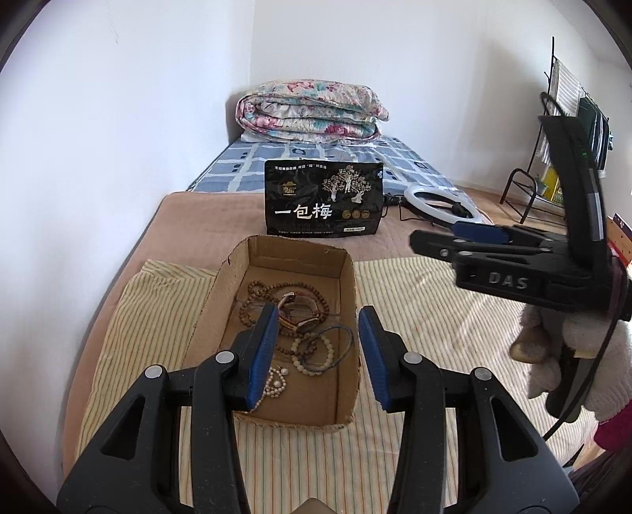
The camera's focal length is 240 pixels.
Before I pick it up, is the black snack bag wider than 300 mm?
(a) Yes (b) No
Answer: (b) No
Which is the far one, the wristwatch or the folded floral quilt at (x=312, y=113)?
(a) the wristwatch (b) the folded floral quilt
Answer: (b) the folded floral quilt
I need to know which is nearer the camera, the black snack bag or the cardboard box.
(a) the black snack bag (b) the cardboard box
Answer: (b) the cardboard box
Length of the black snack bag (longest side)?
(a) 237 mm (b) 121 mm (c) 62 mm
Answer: (a) 237 mm
